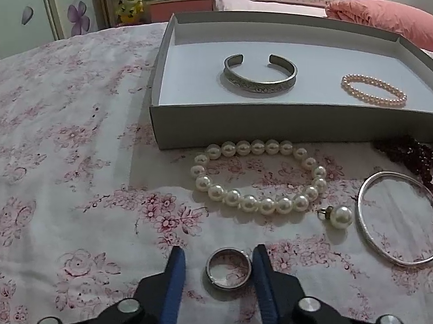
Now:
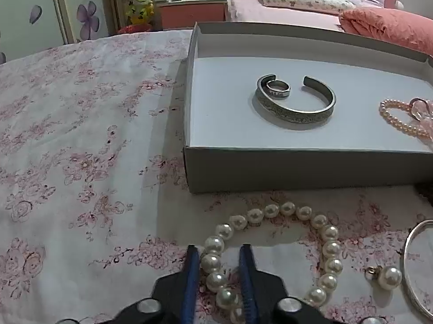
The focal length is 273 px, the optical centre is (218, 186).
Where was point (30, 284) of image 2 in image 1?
[21, 232]
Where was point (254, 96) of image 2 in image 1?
[222, 73]
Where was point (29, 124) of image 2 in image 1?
[25, 108]
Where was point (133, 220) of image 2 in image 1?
[111, 173]
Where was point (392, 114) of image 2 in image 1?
[353, 87]
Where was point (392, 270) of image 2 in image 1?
[343, 209]
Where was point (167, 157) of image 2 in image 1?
[142, 124]
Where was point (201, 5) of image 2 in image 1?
[190, 2]
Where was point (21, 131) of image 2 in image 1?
[17, 114]
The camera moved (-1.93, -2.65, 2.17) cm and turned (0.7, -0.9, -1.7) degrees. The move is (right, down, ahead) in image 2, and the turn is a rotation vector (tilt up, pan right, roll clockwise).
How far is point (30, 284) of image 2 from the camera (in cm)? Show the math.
Match in image 1: (21, 232)
Lens distortion: too large to triangulate
Depth by eye ≈ 11.4 cm
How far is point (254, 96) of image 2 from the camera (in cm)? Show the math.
Match in image 1: (222, 73)
Lens distortion: too large to triangulate
Depth by eye ≈ 21.7 cm
